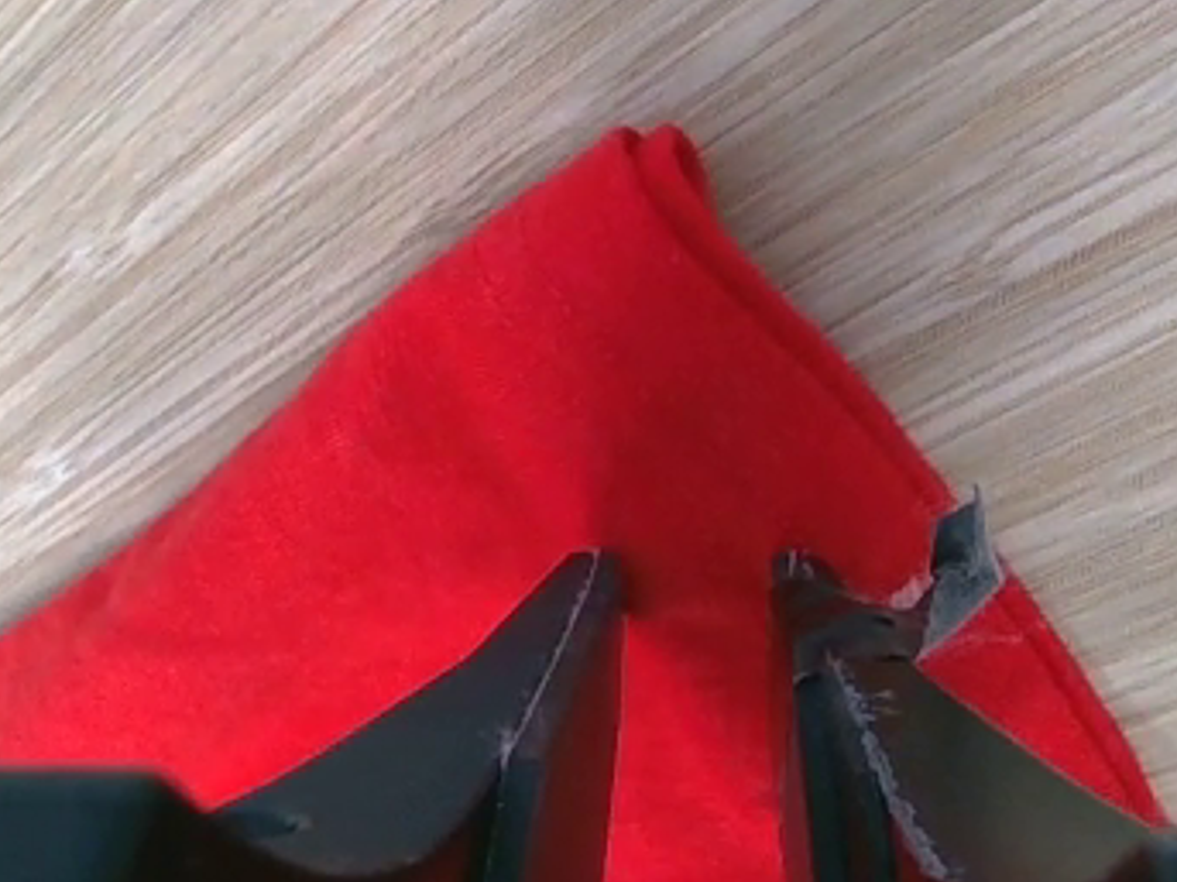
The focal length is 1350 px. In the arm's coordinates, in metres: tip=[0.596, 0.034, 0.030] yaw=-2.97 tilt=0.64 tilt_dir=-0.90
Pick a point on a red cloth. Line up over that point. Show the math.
Red cloth: pixel (598, 379)
Spot straight below the gripper: (705, 573)
Error right in the picture: about -0.011 m
Error up in the picture: about 0.022 m
Picture right, in the arm's axes = (cos(yaw), sin(yaw)) = (cos(-2.97), sin(-2.97)) = (-0.985, -0.171)
Picture up, in the arm's axes = (-sin(yaw), cos(yaw)) = (0.171, -0.985)
Move = error right * picture right + error up * picture up = -0.011 * (-0.985, -0.171) + 0.022 * (0.171, -0.985) = (0.015, -0.020) m
Target = tip + move = (0.596, 0.034) + (0.015, -0.020) = (0.611, 0.014) m
Length of the move = sqrt(0.015^2 + (-0.020)^2) = 0.025 m
Already lined up (within 0.02 m)? 0.025 >= 0.02, so no
